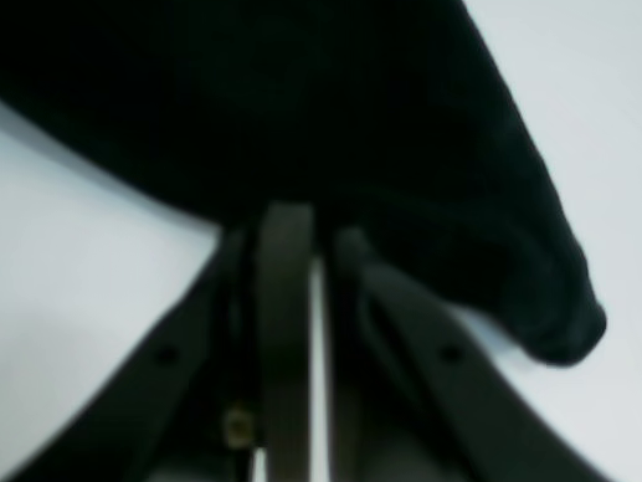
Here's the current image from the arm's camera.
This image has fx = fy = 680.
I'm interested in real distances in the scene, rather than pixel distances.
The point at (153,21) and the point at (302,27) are 0.045 m apart.
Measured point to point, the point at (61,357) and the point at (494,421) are 0.148 m apart.
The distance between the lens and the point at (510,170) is 0.214 m.
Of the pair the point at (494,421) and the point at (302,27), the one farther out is the point at (302,27).
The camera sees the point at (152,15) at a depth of 0.203 m.
